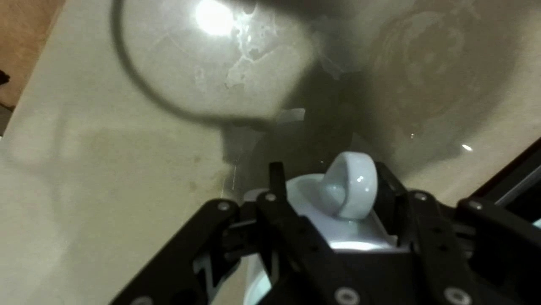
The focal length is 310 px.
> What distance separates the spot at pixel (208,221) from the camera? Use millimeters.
109 millimeters
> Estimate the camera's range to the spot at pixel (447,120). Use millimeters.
185 millimeters
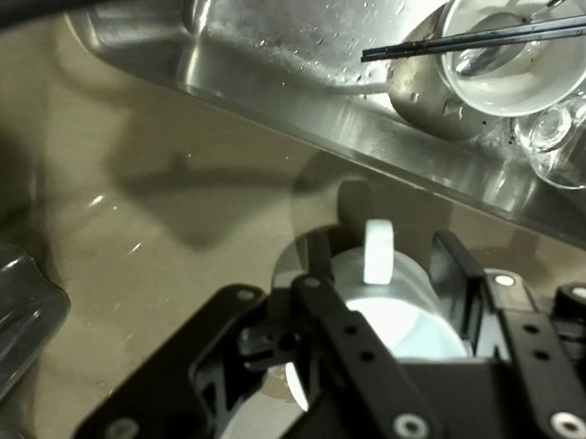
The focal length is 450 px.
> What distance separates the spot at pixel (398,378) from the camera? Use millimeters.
80 millimeters
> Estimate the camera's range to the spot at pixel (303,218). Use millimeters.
267 millimeters
